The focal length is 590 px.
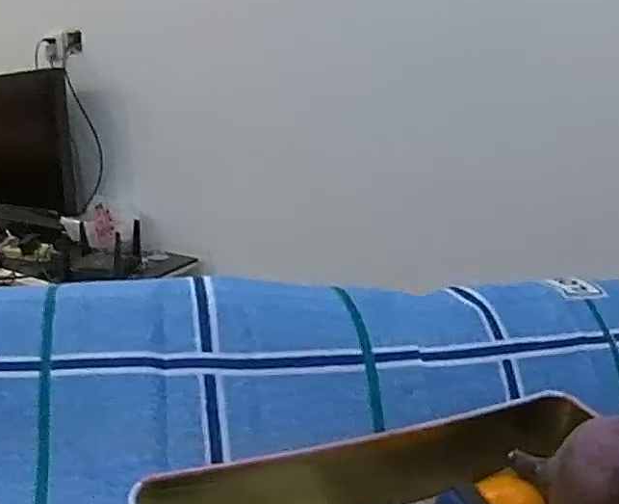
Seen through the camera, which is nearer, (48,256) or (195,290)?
(195,290)

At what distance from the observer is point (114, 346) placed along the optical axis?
0.878 feet

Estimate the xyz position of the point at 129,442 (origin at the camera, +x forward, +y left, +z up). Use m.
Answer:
(0.242, 0.078, -0.084)

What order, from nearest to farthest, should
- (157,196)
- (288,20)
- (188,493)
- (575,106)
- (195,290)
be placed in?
(188,493) < (195,290) < (575,106) < (288,20) < (157,196)

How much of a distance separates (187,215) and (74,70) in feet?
1.95

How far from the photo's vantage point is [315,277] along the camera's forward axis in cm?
143.5

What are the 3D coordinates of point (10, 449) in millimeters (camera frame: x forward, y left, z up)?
(227, 132, -88)

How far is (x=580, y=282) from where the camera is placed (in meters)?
0.35

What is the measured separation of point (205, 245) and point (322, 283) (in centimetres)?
35.1

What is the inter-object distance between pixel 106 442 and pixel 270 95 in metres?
1.22

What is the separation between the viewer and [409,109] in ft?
4.03

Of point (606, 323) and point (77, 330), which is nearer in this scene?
point (77, 330)

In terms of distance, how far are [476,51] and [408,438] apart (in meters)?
1.07

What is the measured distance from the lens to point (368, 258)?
4.455 feet

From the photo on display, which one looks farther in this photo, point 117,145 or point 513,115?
point 117,145

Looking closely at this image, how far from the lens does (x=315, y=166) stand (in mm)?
1365

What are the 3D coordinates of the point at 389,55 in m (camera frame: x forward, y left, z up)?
(1.217, -0.184, 0.421)

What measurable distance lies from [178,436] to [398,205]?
1.09 metres

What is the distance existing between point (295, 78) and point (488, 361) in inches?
44.93

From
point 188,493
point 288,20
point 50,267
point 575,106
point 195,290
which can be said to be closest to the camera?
point 188,493

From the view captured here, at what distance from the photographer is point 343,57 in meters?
1.26

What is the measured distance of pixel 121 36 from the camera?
1.52 meters

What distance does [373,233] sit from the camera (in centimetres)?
133.5
